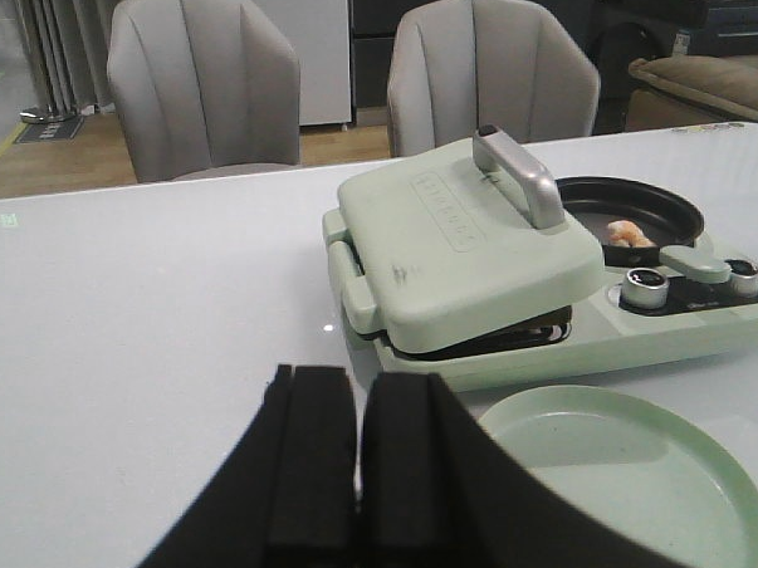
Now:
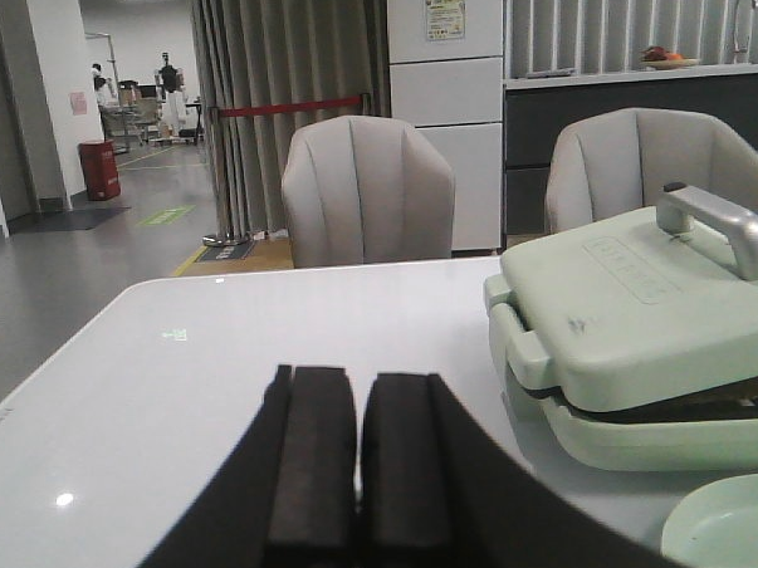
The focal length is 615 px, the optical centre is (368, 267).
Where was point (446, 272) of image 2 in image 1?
[292, 185]
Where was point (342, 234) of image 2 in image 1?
[182, 122]
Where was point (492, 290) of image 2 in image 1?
[329, 227]
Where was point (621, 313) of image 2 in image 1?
[437, 261]
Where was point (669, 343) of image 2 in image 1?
[472, 293]
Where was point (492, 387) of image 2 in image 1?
[332, 315]
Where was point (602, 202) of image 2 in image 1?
[441, 98]
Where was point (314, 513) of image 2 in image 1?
on the gripper
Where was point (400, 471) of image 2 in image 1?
on the gripper
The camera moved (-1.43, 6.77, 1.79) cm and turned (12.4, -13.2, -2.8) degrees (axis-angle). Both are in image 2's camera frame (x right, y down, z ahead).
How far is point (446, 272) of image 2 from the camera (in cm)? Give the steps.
Match in image 1: (292, 185)
Lens distortion: small
Without the rotation = (292, 185) rotated by (-12.4, 13.2, 2.8) degrees = (436, 319)
Shift in y = 319 − 272 = 47 px
Pixels from centre = 319 − 267 = 52 px
Depth = (focal length × move down − pixels from centre × move ahead) ÷ shift = (615 × 6.77 − 52 × 1.79) ÷ 47 = (4163.55 − 93.08) ÷ 47 = 4070.47 ÷ 47 = 86.6 cm
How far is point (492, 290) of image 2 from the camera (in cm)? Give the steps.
Match in image 1: (329, 227)
Lens distortion: small
Without the rotation = (329, 227) rotated by (-12.4, 13.2, 2.8) degrees = (471, 363)
Shift in y = 363 − 290 = 73 px
Pixels from centre = 363 − 267 = 96 px
Depth = (focal length × move down − pixels from centre × move ahead) ÷ shift = (615 × 6.77 − 96 × 1.79) ÷ 73 = (4163.55 − 171.84) ÷ 73 = 3991.71 ÷ 73 = 54.7 cm
